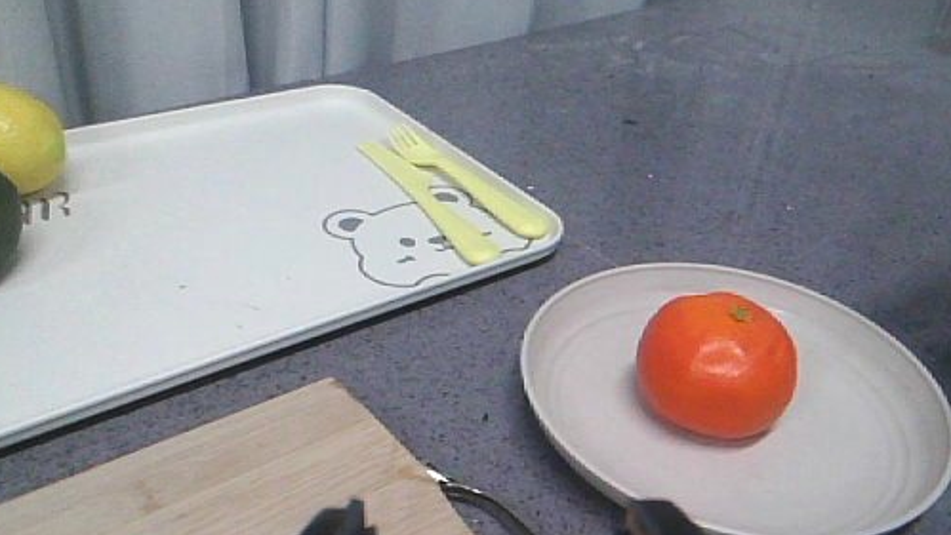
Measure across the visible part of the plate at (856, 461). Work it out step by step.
Actual size ≈ 19.5 cm
Opposite edges: (531, 323), (943, 487)
Size in the image = √((943 − 531)² + (487 − 323)²) = 443 px
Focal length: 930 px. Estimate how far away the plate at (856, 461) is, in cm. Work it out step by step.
Distance = focal length × actual size ÷ size in the image = 930 × 19.5 ÷ 443 = 40.9 cm
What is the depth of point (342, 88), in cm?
70.5
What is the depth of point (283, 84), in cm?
74.4
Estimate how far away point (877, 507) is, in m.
0.404
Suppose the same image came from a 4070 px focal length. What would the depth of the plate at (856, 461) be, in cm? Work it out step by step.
Distance = focal length × actual size ÷ size in the image = 4070 × 19.5 ÷ 443 = 179.2 cm
